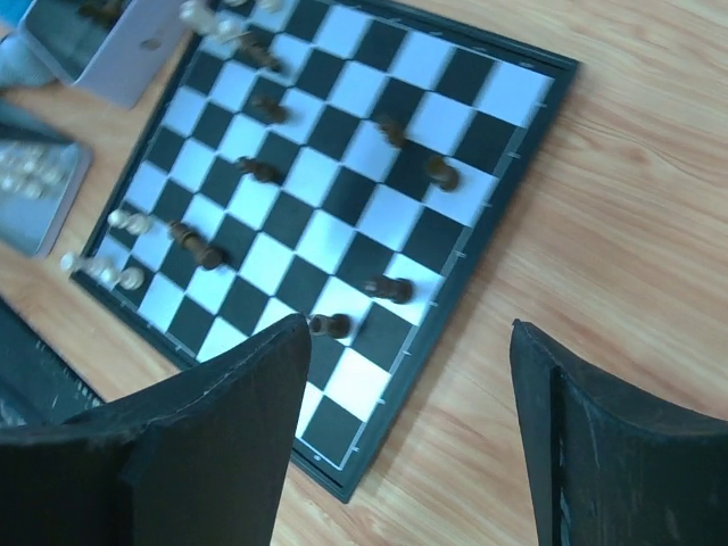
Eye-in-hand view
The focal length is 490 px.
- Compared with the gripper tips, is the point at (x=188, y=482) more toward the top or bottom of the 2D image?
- bottom
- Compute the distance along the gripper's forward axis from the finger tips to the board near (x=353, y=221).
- ~0.160 meters
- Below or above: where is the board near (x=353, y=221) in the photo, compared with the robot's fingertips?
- above
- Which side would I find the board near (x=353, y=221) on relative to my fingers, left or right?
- left
